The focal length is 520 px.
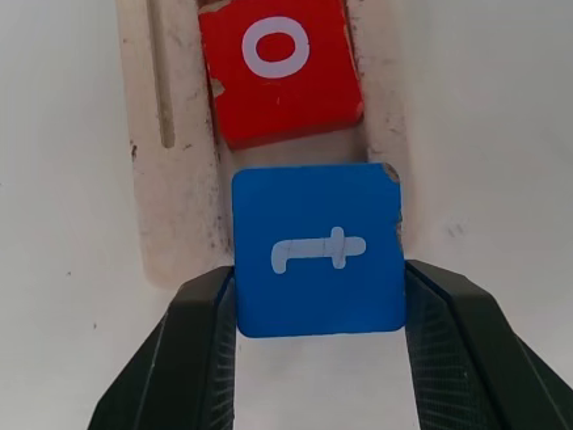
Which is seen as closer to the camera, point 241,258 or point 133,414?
point 133,414

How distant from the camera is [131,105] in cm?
11.5

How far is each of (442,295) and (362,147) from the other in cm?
4.7

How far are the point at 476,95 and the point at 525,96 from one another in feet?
0.04

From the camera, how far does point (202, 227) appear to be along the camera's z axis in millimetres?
112

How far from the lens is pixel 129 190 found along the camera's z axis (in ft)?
0.42

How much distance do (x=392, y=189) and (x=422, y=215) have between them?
0.091ft

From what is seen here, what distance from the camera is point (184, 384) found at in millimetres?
64

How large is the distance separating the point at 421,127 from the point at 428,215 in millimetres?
21

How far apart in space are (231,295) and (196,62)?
54mm

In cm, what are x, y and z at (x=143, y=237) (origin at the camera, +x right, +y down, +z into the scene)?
(-3.1, 0.5, 11.2)

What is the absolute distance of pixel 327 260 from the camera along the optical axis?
93 mm

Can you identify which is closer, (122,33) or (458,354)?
(458,354)

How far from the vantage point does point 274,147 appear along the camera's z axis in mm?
116

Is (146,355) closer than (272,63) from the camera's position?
Yes

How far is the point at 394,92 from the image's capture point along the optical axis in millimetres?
116

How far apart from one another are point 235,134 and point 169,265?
0.03 metres

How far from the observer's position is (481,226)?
119mm

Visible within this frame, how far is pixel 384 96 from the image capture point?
0.379 ft

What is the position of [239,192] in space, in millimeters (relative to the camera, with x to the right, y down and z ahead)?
(-9, -4, 96)

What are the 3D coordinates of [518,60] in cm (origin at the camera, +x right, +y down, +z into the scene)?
(5.5, -3.7, 12.3)
